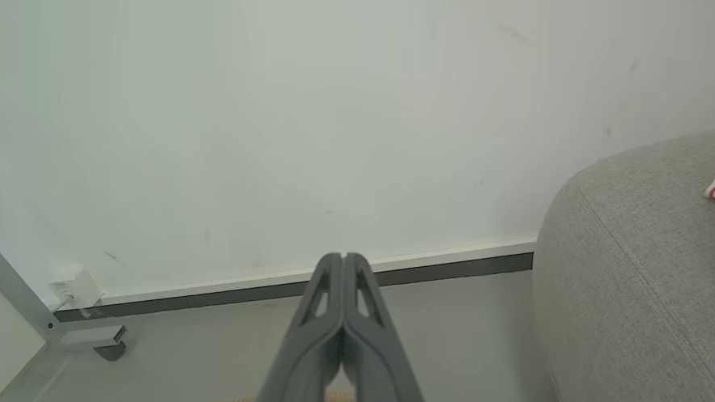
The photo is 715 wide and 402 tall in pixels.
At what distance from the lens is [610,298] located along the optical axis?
29.5cm

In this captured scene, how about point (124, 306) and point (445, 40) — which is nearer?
point (445, 40)

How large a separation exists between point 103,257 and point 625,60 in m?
1.082

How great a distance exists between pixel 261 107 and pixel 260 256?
1.050ft

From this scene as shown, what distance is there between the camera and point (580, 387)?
32.4 centimetres

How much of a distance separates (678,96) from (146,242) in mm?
1005

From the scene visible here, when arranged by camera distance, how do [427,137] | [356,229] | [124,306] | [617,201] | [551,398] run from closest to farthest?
[617,201]
[551,398]
[427,137]
[356,229]
[124,306]

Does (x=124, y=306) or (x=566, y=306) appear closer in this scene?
(x=566, y=306)

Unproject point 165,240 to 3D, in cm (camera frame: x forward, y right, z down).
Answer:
(85.1, -42.0, 8.6)

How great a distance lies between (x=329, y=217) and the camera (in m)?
0.768

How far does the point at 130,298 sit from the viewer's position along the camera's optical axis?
0.941 m

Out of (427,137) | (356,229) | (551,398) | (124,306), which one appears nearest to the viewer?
(551,398)

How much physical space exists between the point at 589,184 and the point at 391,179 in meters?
0.362

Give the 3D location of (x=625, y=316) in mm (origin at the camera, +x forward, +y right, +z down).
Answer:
(276, 191, 82)

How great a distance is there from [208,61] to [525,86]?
49.5 centimetres

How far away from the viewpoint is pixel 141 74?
67.9 cm

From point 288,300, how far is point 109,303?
0.471m

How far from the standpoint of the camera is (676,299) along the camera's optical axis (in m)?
0.249

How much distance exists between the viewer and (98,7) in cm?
63.5

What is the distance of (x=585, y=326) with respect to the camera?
31.5cm

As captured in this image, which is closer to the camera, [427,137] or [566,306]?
[566,306]

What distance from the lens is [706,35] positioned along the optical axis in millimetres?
546

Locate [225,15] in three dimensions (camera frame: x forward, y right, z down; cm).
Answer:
(61.9, -20.0, -27.9)
